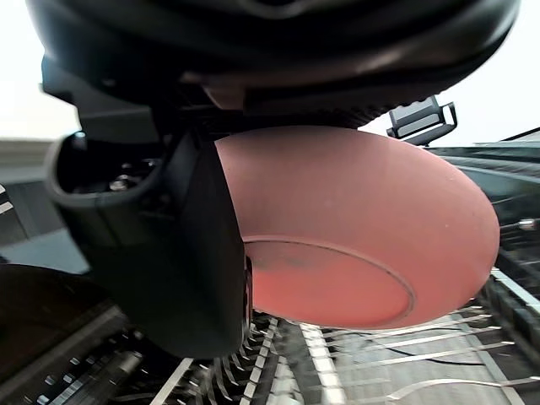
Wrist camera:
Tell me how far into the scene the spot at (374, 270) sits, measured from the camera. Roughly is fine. 13 cm
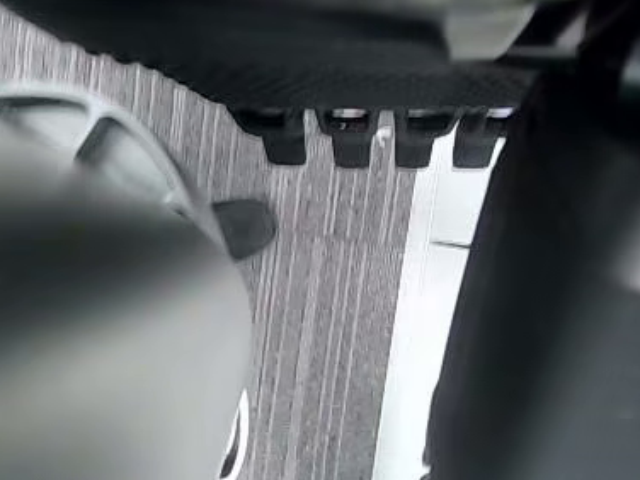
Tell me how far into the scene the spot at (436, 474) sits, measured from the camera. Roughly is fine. 7 cm
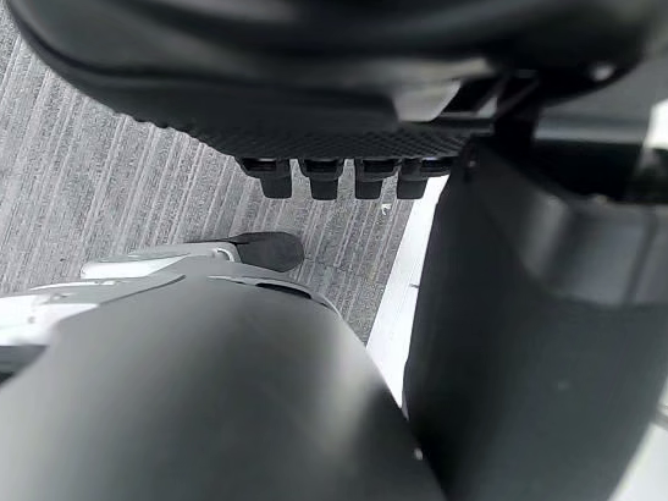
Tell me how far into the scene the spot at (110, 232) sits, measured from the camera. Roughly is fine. 58 cm
